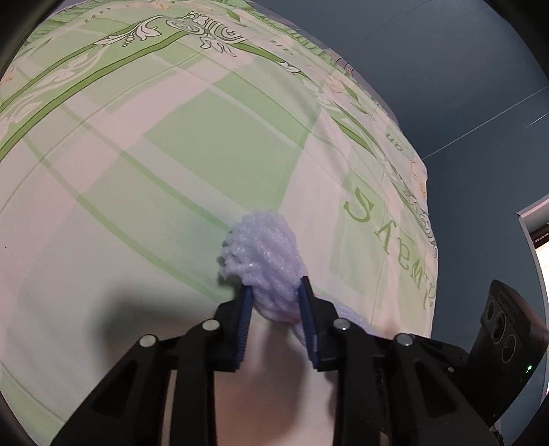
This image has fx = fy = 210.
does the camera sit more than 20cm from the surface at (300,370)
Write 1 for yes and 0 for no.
0

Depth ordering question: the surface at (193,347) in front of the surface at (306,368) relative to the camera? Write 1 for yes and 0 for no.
1

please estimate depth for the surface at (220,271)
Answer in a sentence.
The depth is 12.4cm.

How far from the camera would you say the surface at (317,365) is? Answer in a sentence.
It's about 6.3cm away.

